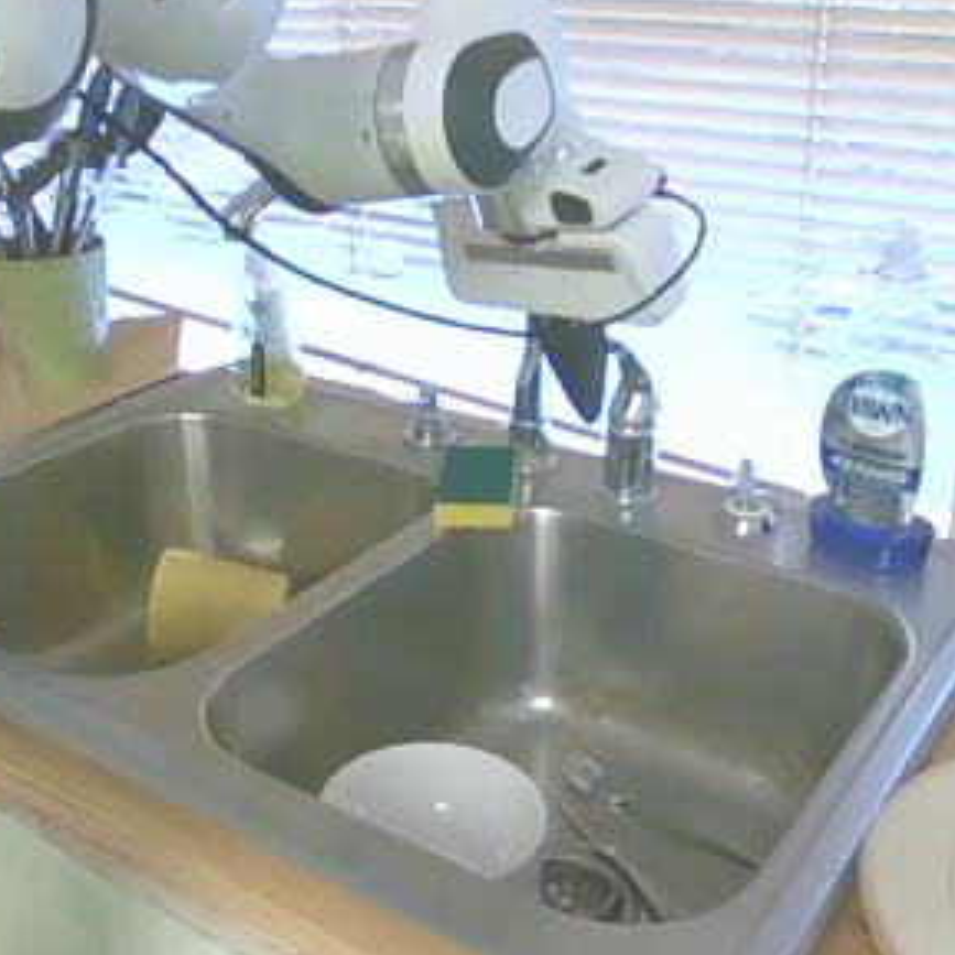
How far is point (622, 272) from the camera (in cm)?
85.3
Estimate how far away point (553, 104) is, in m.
0.792
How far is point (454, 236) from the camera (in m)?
0.946
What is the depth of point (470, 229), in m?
0.929
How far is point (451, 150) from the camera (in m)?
0.739
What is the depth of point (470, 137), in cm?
73.7
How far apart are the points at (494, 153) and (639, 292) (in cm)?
15.4
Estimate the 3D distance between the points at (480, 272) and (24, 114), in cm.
55.1
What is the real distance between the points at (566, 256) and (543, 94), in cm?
13.3
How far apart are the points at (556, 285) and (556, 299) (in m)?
0.011
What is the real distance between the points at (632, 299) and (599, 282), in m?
0.027
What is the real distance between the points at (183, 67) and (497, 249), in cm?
36.9
